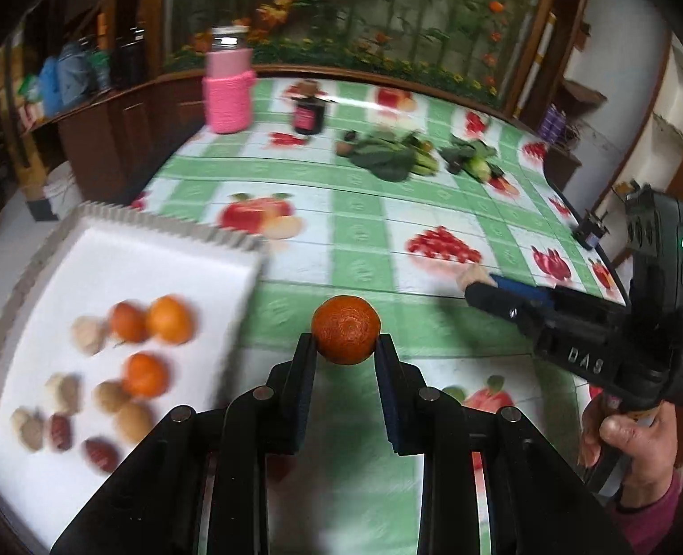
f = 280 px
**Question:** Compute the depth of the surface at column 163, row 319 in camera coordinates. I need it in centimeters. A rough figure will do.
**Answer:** Estimated at 15 cm.

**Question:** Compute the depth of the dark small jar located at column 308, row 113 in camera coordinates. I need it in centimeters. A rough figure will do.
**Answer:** Estimated at 38 cm.

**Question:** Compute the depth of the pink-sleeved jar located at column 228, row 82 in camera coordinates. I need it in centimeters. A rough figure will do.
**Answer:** Estimated at 31 cm.

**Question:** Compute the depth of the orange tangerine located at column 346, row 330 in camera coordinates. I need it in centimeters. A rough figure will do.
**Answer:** Estimated at 11 cm.

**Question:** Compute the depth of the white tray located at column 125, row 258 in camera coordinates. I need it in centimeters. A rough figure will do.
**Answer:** Estimated at 19 cm.

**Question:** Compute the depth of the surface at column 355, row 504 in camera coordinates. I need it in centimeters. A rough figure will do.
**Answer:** Estimated at 13 cm.

